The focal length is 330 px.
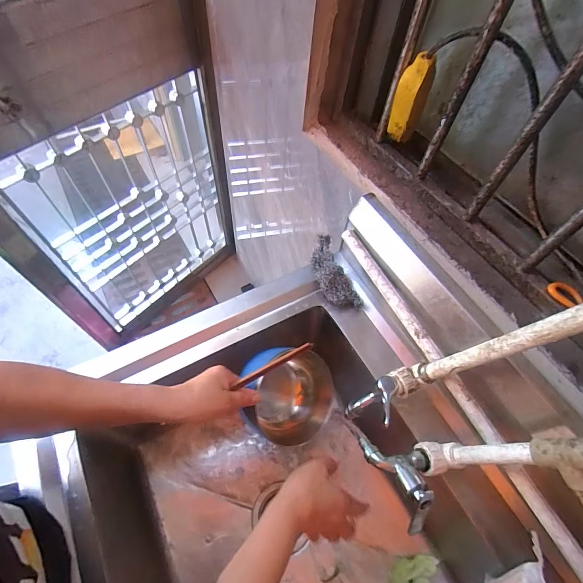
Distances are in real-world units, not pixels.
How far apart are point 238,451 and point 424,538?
0.37 meters

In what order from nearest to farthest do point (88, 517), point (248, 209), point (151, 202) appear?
point (88, 517) → point (151, 202) → point (248, 209)

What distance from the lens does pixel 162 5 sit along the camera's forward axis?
0.72 m

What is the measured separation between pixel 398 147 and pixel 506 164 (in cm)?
19.0

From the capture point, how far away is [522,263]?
0.46 meters

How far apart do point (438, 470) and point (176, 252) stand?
137.7 centimetres

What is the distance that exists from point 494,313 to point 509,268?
7.0 cm

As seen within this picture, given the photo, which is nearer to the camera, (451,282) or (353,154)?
(451,282)

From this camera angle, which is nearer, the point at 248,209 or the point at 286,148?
the point at 286,148

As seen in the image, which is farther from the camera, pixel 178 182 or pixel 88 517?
pixel 178 182

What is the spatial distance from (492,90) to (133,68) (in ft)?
2.43

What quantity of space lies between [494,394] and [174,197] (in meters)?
1.03

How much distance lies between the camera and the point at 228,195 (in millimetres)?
1314

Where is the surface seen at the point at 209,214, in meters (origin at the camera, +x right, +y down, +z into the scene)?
(-0.320, -0.297, 1.296)

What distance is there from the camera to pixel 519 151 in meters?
0.41

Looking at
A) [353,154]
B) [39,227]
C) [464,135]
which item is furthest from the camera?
[39,227]

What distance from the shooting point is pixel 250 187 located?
1287 millimetres

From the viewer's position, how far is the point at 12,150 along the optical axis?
0.66 metres

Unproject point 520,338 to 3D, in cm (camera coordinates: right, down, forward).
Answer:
(21.3, 4.4, 31.1)

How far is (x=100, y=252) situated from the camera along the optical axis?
1.01 metres

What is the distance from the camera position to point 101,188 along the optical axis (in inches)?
34.89

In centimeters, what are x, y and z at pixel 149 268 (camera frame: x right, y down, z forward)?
(-64.0, -10.5, 149.1)

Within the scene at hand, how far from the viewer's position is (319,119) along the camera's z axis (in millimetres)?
661
